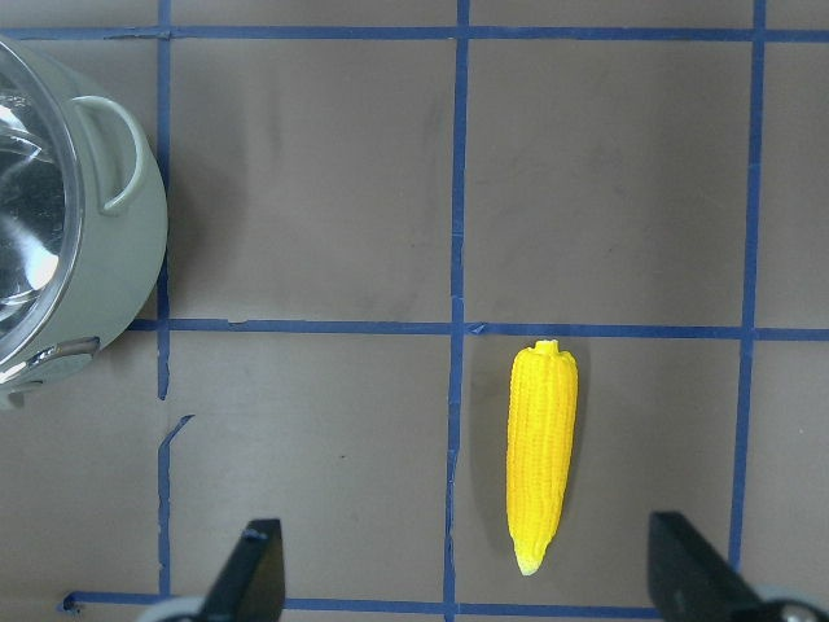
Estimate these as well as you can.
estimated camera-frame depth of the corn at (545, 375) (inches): 18
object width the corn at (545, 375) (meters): 0.05
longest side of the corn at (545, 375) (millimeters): 187
